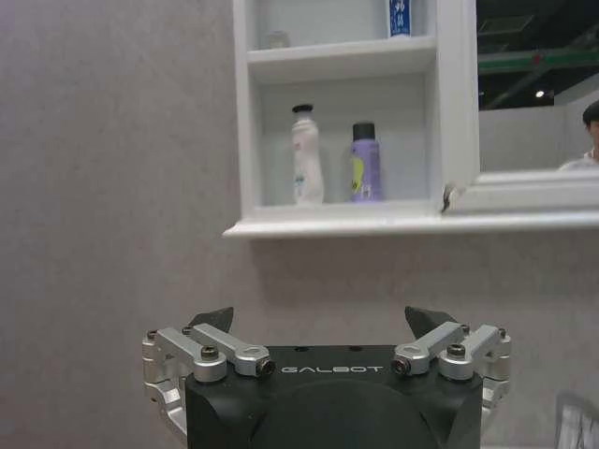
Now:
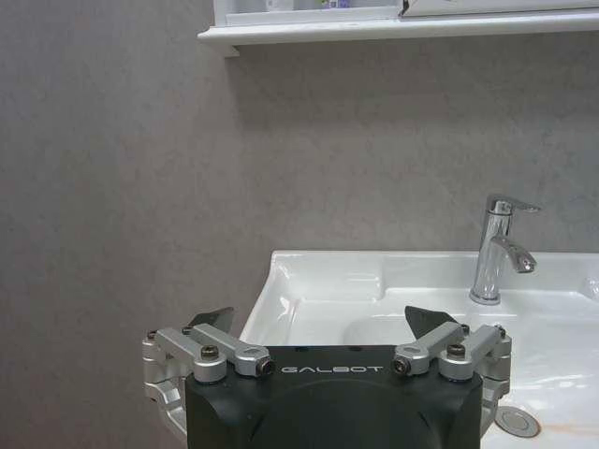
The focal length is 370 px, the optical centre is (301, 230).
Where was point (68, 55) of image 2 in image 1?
[91, 231]
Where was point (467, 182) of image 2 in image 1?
[523, 367]
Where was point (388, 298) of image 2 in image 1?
out of view
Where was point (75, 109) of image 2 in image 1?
[91, 283]
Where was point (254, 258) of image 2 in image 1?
out of view
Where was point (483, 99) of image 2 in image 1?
[531, 277]
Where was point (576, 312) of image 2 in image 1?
out of view
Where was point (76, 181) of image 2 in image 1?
[84, 357]
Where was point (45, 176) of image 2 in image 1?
[51, 351]
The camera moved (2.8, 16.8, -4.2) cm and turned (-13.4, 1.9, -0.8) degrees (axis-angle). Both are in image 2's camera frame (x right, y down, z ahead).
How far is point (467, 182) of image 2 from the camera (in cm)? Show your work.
In image 1: (523, 367)
Lens distortion: small
Without the rotation = (523, 367) rotated by (13.4, -1.9, 0.8) degrees = (494, 276)
Shift in y = 276 - 182 = 94 px
Pixels from centre = 276 - 230 = 46 px
Depth = (focal length × move down - pixels from centre × move ahead) / shift = (370 × 16.8 - 46 × (-4.2)) / 94 = (6216 - (-193.2)) / 94 = 6409.2 / 94 = 68.2 cm
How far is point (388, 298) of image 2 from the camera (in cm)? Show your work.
In image 1: out of view, so can't triangulate
Estimated depth ≈ 67.7 cm
